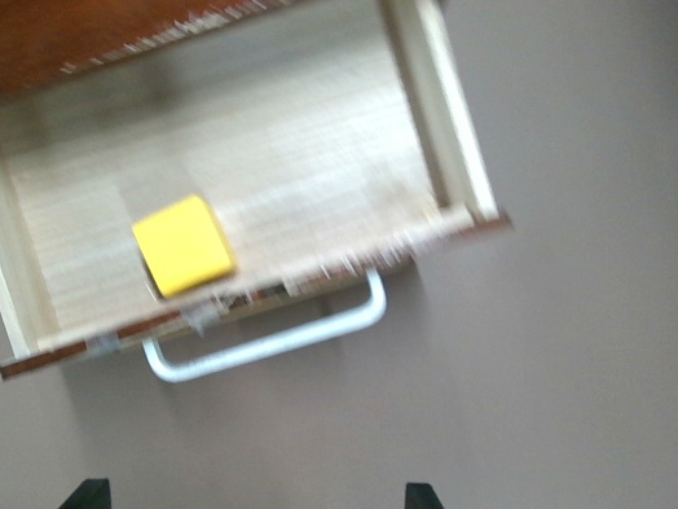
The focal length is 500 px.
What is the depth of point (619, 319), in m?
0.47
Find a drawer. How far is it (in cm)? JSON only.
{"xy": [313, 119], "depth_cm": 36.5}
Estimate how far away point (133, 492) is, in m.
0.49
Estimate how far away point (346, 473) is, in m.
0.48
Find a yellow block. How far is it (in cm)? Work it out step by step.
Position in the image: (181, 240)
Opposite edges: (166, 207), (200, 283)
Size in pixels = √((200 − 166)² + (283 − 207)²) = 83 px
Physical size ≈ 5.3 cm
Distance from the camera = focal length × physical size ÷ size in pixels = 500 × 5.3 ÷ 83 = 31.9 cm
